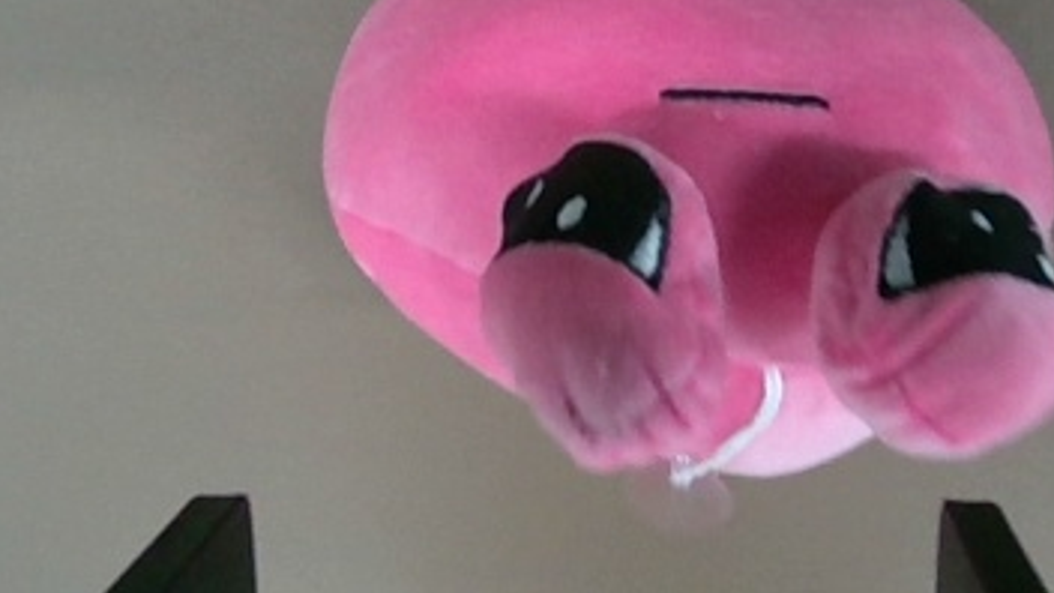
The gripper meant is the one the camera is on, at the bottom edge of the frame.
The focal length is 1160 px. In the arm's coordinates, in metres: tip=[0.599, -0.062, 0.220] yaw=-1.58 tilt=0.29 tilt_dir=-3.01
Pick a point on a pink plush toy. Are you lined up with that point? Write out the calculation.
Pink plush toy: pixel (750, 253)
Where the gripper would land: (597, 448)
Offset right in the image: about 0.031 m
Offset up in the image: about 0.006 m
Image right, in the arm's axes = (cos(yaw), sin(yaw)) = (cos(-1.58), sin(-1.58)) = (-0.009, -1.000)
Image up, in the arm's axes = (-sin(yaw), cos(yaw)) = (1.000, -0.009)
Move = offset right * image right + offset up * image up = 0.031 * (-0.009, -1.000) + 0.006 * (1.000, -0.009) = (0.006, -0.031) m
New position = tip + move = (0.599, -0.062) + (0.006, -0.031) = (0.605, -0.093) m
Distance to move = sqrt(0.006^2 + (-0.031)^2) = 0.032 m
Lined up (within 0.02 m)? 0.032 >= 0.02, so no
